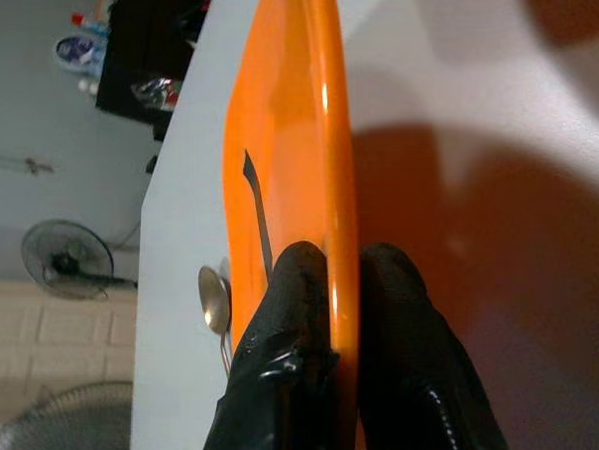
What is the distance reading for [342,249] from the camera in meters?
0.064

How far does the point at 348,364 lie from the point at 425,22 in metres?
0.147

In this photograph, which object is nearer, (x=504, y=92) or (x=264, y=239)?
(x=504, y=92)

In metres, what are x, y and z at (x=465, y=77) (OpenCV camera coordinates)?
(0.057, -0.050, 0.135)

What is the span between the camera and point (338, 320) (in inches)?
2.49

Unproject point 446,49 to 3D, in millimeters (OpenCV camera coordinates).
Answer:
(54, -65, 146)

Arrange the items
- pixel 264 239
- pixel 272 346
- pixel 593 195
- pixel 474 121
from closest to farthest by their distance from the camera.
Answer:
pixel 272 346 → pixel 593 195 → pixel 474 121 → pixel 264 239

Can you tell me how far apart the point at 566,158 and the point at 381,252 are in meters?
0.061

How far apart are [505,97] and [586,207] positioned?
4.3 centimetres

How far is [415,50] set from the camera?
0.161 meters

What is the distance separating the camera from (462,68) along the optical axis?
0.138 metres

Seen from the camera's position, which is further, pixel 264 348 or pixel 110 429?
pixel 110 429

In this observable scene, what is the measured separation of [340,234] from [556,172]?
7.5 cm

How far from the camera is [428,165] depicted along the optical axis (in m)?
0.144

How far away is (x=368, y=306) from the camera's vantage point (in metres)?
0.069

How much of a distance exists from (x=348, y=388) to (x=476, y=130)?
3.93 inches

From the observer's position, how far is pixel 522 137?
4.49 inches

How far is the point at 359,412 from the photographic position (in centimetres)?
6.4

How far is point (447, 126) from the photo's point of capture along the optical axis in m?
0.139

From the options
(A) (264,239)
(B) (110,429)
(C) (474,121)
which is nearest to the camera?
(C) (474,121)

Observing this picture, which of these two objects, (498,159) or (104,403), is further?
(104,403)

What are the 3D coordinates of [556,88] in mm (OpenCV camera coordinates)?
(70, -37, 107)

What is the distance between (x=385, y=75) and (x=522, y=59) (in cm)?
6.6
